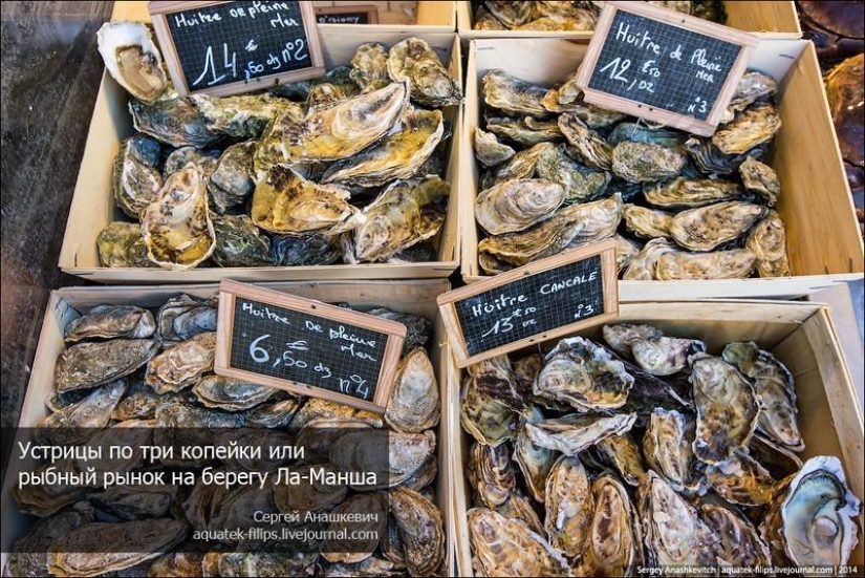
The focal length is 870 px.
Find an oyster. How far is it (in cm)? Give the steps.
Position in the image: (343, 126)
Endpoints: (256, 164), (407, 99)
Span in pixels = √((407 - 256)² + (164 - 99)²) = 164 px
True span ≈ 12.9 cm
Distance from the camera = focal length × true span / span in pixels = 870 × 12.9 / 164 = 68.4 cm
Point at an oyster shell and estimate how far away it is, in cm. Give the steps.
Position in the image: (392, 152)
Endpoints: (322, 182), (444, 123)
Span in pixels = √((444 - 322)² + (182 - 123)²) = 136 px
True span ≈ 10.7 cm
Distance from the camera = focal length × true span / span in pixels = 870 × 10.7 / 136 = 68.4 cm
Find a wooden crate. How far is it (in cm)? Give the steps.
Position in the image: (107, 212)
Endpoints: (69, 215), (459, 155)
Span in pixels = √((459 - 69)² + (215 - 155)²) = 395 px
True span ≈ 33.7 cm
Distance from the camera = focal length × true span / span in pixels = 870 × 33.7 / 395 = 74.2 cm
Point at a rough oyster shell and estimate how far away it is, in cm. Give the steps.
Position in the image: (721, 408)
Endpoints: (715, 357), (727, 459)
Span in pixels = √((727 - 715)² + (459 - 357)²) = 103 px
True span ≈ 8.0 cm
Distance from the camera = focal length × true span / span in pixels = 870 × 8.0 / 103 = 67.6 cm
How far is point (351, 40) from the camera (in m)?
0.790
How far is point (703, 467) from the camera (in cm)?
66.5
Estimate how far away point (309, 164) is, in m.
0.693
